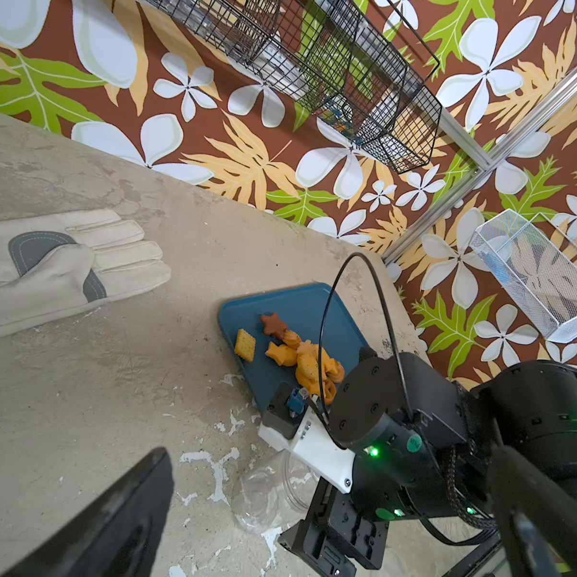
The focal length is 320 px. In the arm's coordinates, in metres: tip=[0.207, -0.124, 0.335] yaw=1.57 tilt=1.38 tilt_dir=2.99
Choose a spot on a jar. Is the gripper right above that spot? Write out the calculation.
Jar: at (271, 495)
Spot straight below the gripper: below the picture
Offset right in the picture ≈ 0.159 m
Offset up in the picture ≈ 0.108 m
Picture right, in the arm's axes = (cos(yaw), sin(yaw)) = (cos(1.57), sin(1.57)) = (0.001, 1.000)
Picture up, in the arm's axes = (-sin(yaw), cos(yaw)) = (-1.000, 0.001)
Move = offset right × picture right + offset up × picture up = 0.159 × (0.001, 1.000) + 0.108 × (-1.000, 0.001) = (-0.108, 0.159) m
Target = tip + move = (0.207, -0.124) + (-0.108, 0.159) = (0.099, 0.035) m
Length of the move = √((-0.108)² + 0.159²) = 0.192 m
Lined up (within 0.02 m)? 0.192 ≥ 0.02, so no
